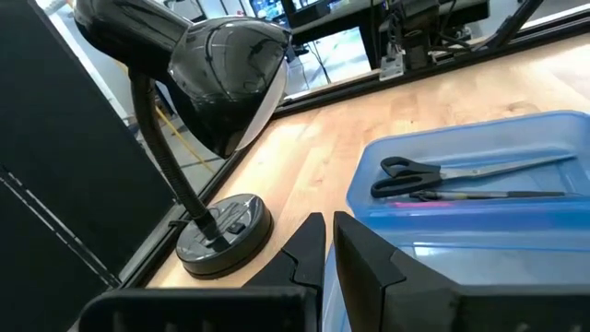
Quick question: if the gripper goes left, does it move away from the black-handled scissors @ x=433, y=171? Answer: yes
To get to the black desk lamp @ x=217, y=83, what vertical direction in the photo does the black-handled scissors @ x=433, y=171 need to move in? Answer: up
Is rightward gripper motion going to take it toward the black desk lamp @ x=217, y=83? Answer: no
